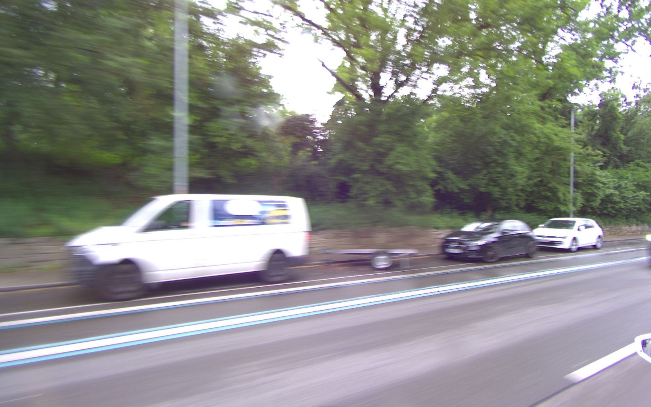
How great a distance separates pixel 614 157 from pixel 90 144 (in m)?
38.6

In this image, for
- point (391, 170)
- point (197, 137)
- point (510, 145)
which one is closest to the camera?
point (197, 137)

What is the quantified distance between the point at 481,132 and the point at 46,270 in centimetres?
1832

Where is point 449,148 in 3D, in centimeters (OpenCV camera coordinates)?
(767, -351, 2102)

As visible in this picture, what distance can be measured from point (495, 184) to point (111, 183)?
706 inches

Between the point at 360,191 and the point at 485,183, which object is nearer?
the point at 360,191

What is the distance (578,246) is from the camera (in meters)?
16.0

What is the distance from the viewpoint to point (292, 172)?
14.8m

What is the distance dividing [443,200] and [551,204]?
25.7 ft

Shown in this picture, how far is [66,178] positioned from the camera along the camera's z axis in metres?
11.4

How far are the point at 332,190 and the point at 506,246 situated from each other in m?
7.08

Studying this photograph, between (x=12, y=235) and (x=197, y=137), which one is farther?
(x=197, y=137)

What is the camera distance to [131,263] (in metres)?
6.14

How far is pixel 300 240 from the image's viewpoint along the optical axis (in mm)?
8012

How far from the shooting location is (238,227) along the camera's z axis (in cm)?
719

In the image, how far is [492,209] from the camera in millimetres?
21350

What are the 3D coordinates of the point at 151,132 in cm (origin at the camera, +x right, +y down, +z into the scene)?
(-589, -235, 1110)

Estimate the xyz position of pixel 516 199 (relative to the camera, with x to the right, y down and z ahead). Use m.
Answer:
(12.10, -0.42, 21.41)

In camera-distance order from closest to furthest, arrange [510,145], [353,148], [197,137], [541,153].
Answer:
1. [197,137]
2. [353,148]
3. [510,145]
4. [541,153]

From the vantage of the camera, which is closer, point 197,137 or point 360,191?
point 197,137

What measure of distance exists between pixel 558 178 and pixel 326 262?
64.8ft

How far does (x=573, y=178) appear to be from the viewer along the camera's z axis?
2285 cm

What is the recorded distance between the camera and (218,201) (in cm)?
708
